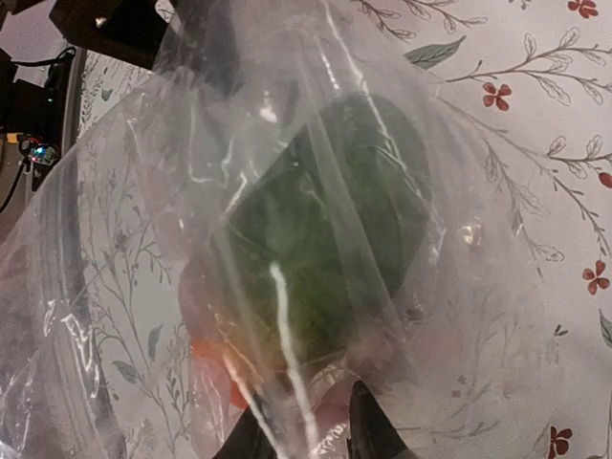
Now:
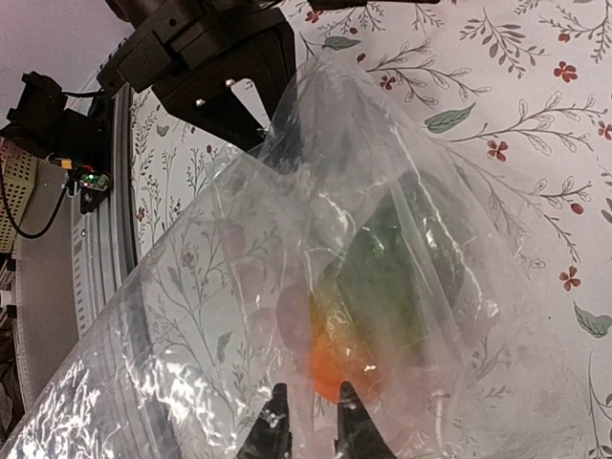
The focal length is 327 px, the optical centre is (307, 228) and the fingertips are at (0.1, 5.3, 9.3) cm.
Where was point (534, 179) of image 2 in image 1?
[548, 136]
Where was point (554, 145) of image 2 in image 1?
[573, 93]
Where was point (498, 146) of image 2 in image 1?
[498, 90]
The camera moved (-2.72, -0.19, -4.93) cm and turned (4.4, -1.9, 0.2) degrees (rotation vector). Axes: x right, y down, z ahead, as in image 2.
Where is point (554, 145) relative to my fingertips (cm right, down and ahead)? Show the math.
In image 1: (573, 93)
Lens distortion: too large to triangulate
Estimated depth ≈ 14.7 cm
Right of the camera ≈ 14.2 cm
Down from the camera ≈ -4.7 cm
Offset = (right, down, depth) - fingertips = (14.2, -4.7, 14.7) - (0.1, 5.3, 9.3) = (14.1, -10.0, 5.4) cm
Is that point where the fingertips would close? no
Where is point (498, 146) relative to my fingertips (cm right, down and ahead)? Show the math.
In image 1: (498, 90)
Lens distortion: too large to triangulate
Estimated depth ≈ 16.3 cm
Right of the camera ≈ 11.1 cm
Down from the camera ≈ -4.7 cm
Offset = (right, down, depth) - fingertips = (11.1, -4.7, 16.3) - (0.1, 5.3, 9.3) = (11.0, -10.0, 7.0) cm
Is that point where the fingertips would close? no
